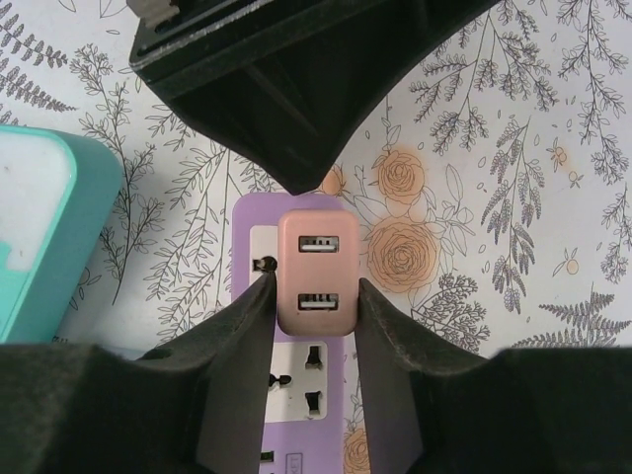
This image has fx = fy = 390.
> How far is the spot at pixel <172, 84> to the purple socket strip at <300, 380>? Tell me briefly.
Just about 12.5 centimeters.
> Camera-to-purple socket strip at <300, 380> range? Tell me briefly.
I'd say 16.5 centimeters.
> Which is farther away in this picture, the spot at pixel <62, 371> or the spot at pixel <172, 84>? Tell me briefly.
The spot at pixel <172, 84> is further.
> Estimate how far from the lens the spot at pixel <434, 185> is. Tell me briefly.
It's roughly 21.0 centimeters from the lens.
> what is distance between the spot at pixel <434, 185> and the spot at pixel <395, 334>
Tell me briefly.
My estimate is 13.9 centimeters.
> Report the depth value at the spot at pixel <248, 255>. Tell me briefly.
16.4 centimeters or so.
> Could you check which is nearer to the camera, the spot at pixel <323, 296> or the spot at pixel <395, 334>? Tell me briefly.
The spot at pixel <395, 334> is nearer.
